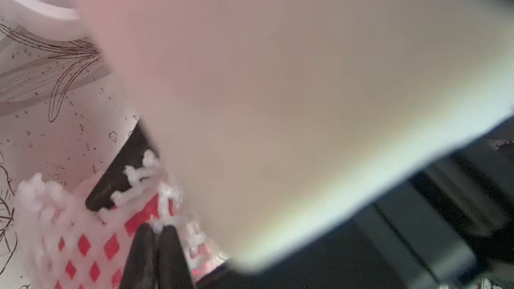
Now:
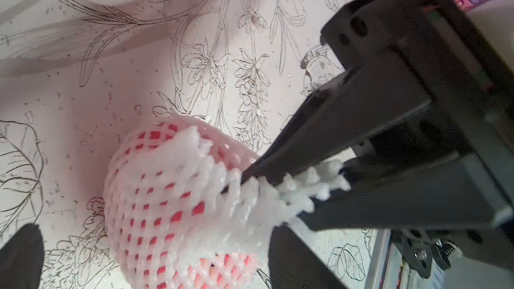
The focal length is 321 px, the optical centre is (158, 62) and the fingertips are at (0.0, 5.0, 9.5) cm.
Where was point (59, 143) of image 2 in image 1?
[30, 179]
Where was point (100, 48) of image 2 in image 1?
[68, 82]
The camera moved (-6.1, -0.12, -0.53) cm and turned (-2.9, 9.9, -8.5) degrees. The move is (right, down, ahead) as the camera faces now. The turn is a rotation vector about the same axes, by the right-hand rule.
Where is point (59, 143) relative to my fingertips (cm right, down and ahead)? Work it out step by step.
Match in image 1: (30, 179)
Lens distortion: small
Corrected for the turn = (30, 179) rotated by (2.9, -9.9, 8.5) degrees = (-53, 145)
Parallax in x = -53 − 59 = -112 px
Pixels from centre = -53 − 158 = -211 px
Depth = (focal length × move right − pixels from centre × move ahead) ÷ parallax = (321 × (-6.1) − (-211) × (-0.53)) ÷ (-112) = (-1958.1 − 111.83) ÷ (-112) = -2069.93 ÷ (-112) = 18.5 cm
Right of the camera ≈ -5.7 cm
Down from the camera ≈ 4.4 cm
Offset = (right, down, depth) − fingertips = (-5.7, 4.4, 18.5) − (0.0, 5.0, 9.5) = (-5.7, -0.6, 9.0) cm
If I closed now, would that point be between the fingertips? no
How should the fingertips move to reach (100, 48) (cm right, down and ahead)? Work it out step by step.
Match in image 1: (68, 82)
Lens distortion: small
Corrected for the turn = (68, 82) rotated by (2.9, -9.9, 8.5) degrees = (4, 48)
Parallax in x = 4 − 100 = -96 px
Pixels from centre = 4 − 158 = -154 px
Depth = (focal length × move right − pixels from centre × move ahead) ÷ parallax = (321 × (-6.1) − (-154) × (-0.53)) ÷ (-96) = (-1958.1 − 81.62) ÷ (-96) = -2039.72 ÷ (-96) = 21.2 cm
Right of the camera = (x − centre x) × depth ÷ focal length = (100 − 158) × 21.2 ÷ 321 = -3.8 cm
Down from the camera = (y − centre y) × depth ÷ focal length = (48 − 62) × 21.2 ÷ 321 = -0.9 cm
Offset = (right, down, depth) − fingertips = (-3.8, -0.9, 21.2) − (0.0, 5.0, 9.5) = (-3.8, -5.9, 11.7) cm
If I closed now, would that point be between the fingertips? no
